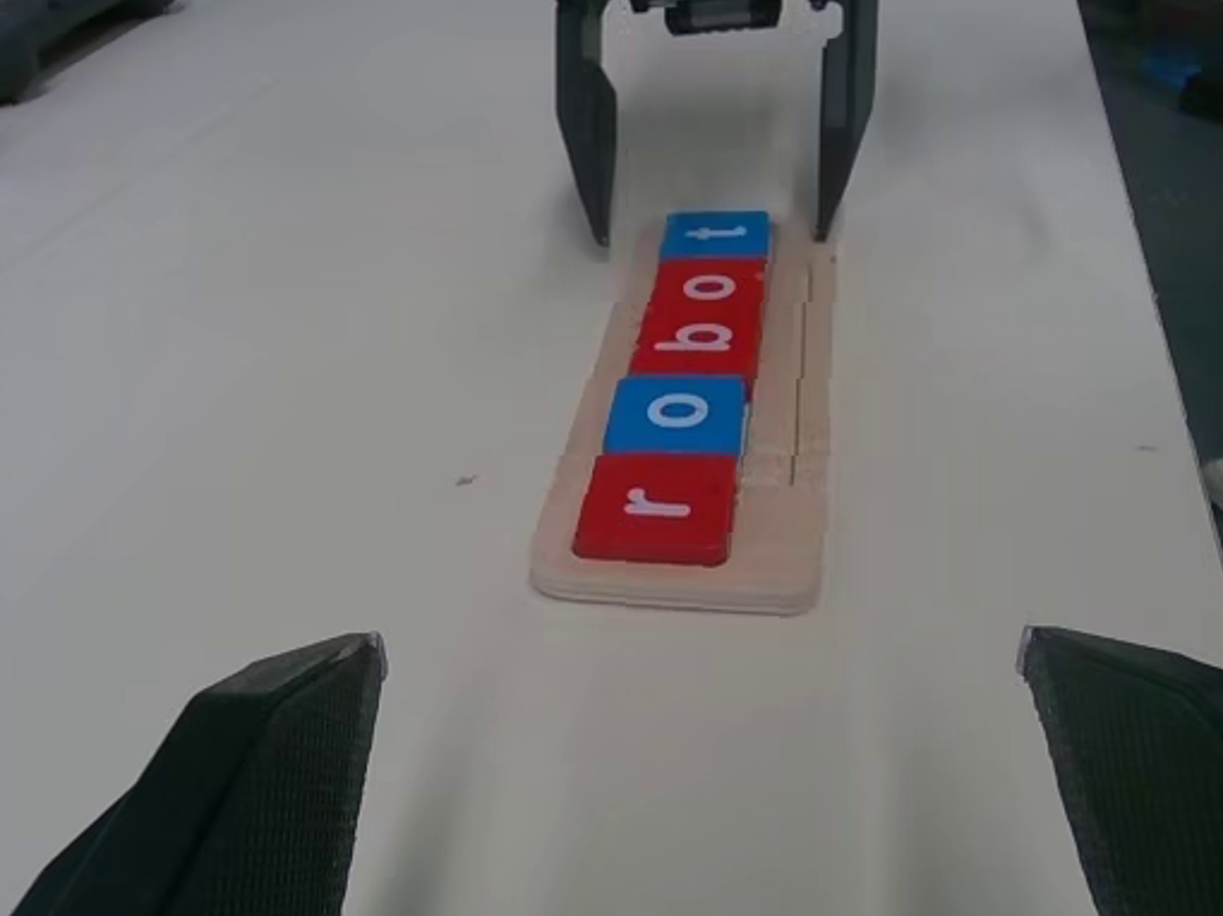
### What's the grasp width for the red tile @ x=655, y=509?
3.1 centimeters.

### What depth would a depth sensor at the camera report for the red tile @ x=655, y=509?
19.6 centimeters.

